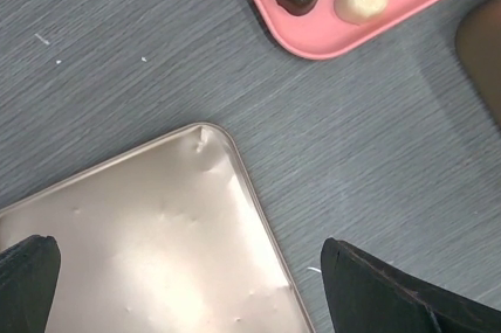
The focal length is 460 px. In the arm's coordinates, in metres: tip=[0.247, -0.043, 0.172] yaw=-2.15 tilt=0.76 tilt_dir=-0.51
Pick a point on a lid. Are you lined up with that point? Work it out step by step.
Lid: at (141, 201)
Where the gripper would land if it went straight down: (204, 190)
Gap right in the image ≈ -0.043 m
Gap up in the image ≈ -0.008 m
Image right, in the arm's axes = (cos(yaw), sin(yaw)) = (cos(-2.15), sin(-2.15)) = (-0.547, -0.837)
Image up, in the arm's axes = (-sin(yaw), cos(yaw)) = (0.837, -0.547)
Move = gap right × image right + gap up × image up = -0.043 × (-0.547, -0.837) + (-0.008) × (0.837, -0.547) = (0.017, 0.040) m
New position = tip + move = (0.247, -0.043) + (0.017, 0.040) = (0.264, -0.003) m
Distance to move = √(0.017² + 0.040²) = 0.043 m
Lined up (within 0.02 m)? 0.043 ≥ 0.02, so no
